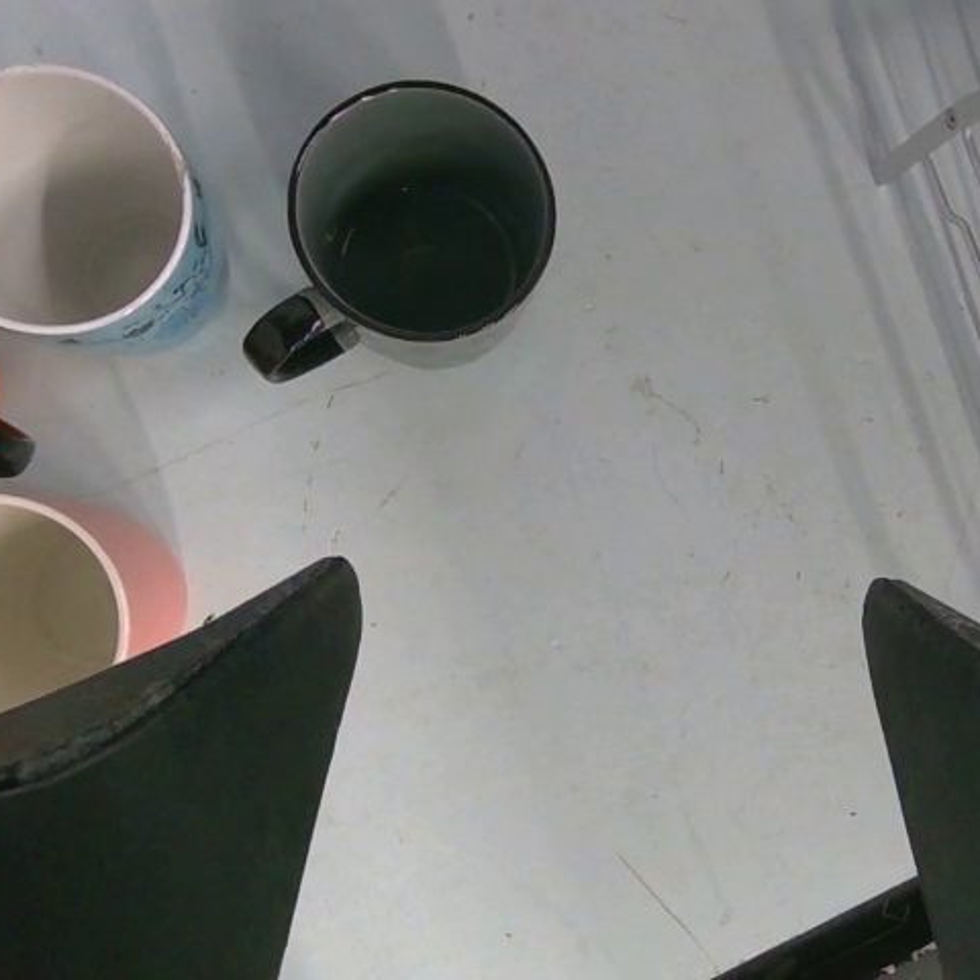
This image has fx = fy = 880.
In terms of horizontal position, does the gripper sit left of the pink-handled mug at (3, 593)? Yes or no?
No
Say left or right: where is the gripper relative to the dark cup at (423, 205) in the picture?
Right
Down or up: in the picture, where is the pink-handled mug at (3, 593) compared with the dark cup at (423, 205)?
Down
